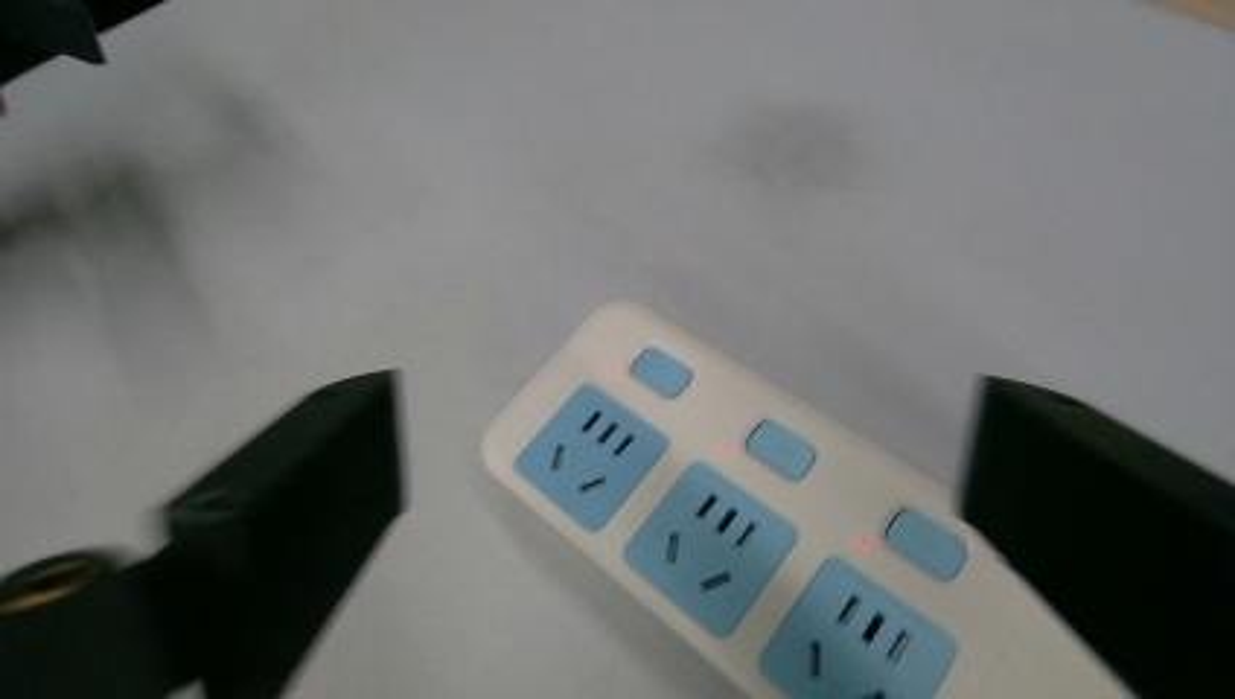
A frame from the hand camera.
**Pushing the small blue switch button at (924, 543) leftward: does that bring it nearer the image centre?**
yes

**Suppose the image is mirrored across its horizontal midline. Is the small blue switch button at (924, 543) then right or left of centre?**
right

